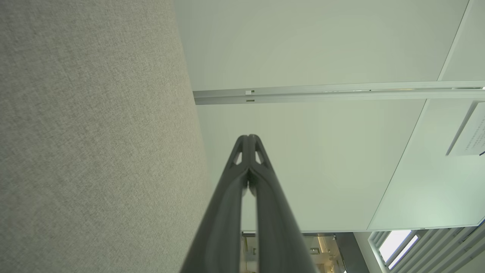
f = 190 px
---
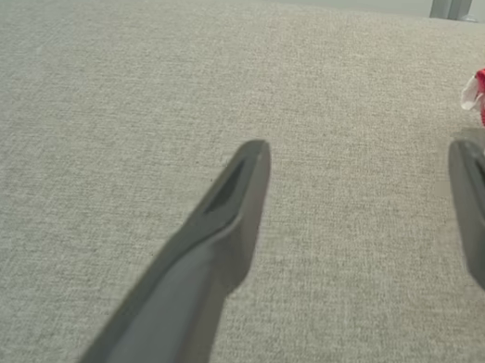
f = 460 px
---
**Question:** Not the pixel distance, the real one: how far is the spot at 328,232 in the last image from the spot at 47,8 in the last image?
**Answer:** 32.8 centimeters.

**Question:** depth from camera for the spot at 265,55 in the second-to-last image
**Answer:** 66.9 centimeters.

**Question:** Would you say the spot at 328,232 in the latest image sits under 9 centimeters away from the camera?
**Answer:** No.

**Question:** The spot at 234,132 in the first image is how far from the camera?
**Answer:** 85.9 centimeters.

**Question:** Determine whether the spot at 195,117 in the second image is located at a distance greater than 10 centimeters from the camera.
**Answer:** Yes.

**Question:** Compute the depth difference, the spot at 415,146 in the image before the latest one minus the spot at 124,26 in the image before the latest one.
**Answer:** 59.8 centimeters.

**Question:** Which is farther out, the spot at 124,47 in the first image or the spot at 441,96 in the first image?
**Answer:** The spot at 441,96 in the first image.

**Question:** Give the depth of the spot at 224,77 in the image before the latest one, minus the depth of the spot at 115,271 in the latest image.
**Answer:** 52.0 centimeters.

